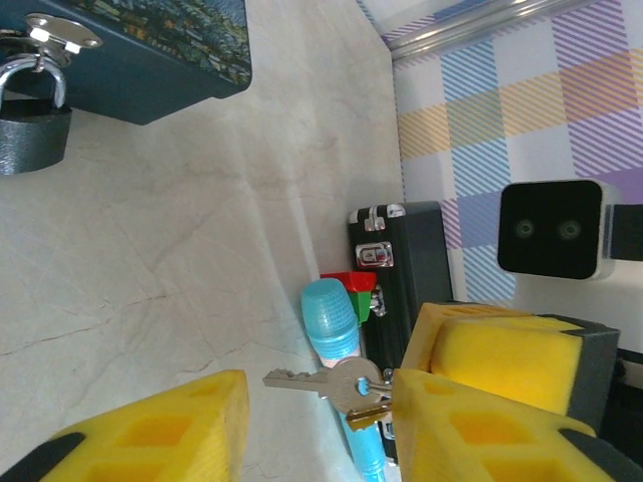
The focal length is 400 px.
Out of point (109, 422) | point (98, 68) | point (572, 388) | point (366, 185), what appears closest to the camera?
point (109, 422)

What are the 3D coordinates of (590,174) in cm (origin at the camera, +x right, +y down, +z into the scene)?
(41.3, -10.2, 58.7)

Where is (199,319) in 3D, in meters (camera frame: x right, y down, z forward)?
(-0.073, 0.049, 0.247)

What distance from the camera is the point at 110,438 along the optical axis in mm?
62

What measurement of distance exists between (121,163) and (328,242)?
23.3cm

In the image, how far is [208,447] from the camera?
0.207 ft

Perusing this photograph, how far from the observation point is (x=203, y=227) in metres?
0.259

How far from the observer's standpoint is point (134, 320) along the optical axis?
20.8 cm

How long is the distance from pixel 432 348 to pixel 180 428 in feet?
0.219

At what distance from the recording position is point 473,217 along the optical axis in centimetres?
66.5

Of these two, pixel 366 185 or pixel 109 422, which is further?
pixel 366 185

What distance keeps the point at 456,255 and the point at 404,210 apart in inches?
11.55

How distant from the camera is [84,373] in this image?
0.183 meters

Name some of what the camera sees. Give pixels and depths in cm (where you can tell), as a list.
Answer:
- padlock [30, 126]: 14.9 cm
- key [305, 381]

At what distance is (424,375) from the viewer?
0.085 m

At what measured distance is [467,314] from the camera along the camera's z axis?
0.127m

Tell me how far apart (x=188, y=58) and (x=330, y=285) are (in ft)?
0.701

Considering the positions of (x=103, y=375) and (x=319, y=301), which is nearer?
(x=103, y=375)
